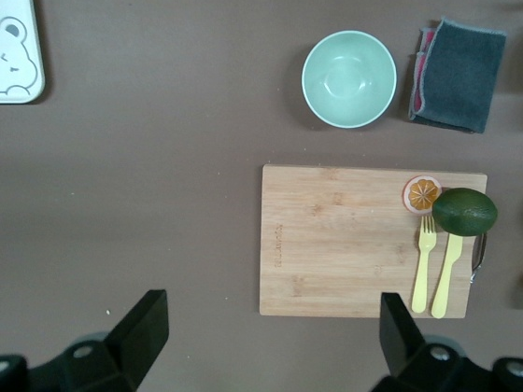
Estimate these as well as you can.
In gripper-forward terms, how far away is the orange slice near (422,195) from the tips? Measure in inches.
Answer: 14.1 in
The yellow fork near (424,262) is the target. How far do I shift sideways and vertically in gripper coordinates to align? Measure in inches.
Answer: right 7.9 in, down 4.9 in
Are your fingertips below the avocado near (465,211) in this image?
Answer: yes
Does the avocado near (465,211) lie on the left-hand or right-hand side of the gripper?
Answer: right
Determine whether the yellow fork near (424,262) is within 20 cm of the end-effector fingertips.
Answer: no
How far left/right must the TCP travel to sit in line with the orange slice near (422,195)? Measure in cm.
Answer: right 19.1 cm
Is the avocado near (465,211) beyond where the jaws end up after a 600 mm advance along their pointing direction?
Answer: no
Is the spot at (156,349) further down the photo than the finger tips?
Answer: yes
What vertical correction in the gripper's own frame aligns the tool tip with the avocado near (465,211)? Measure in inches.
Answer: down 1.2 in
